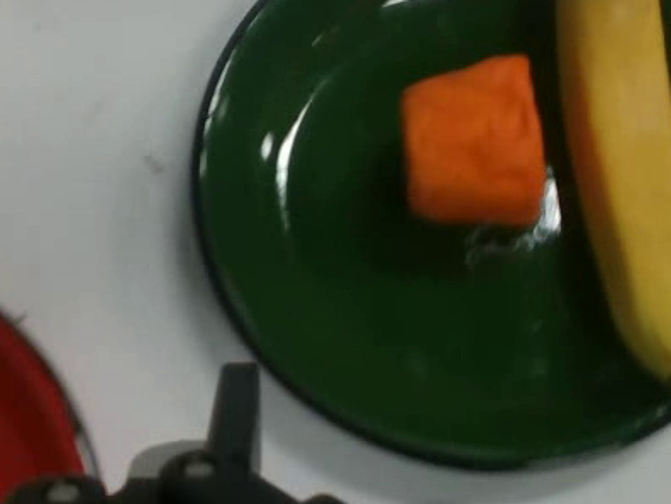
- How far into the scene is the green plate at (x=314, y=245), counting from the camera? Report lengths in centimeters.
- Approximately 40.1 centimeters.
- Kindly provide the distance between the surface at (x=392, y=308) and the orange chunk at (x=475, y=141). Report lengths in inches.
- Just about 3.0 inches.
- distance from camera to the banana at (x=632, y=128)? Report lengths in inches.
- I'd estimate 14.6 inches.
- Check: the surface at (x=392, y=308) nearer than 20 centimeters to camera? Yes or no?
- No.
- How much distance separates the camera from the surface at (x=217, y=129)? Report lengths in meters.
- 0.395 meters.
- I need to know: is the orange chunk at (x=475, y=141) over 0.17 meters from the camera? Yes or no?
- Yes.
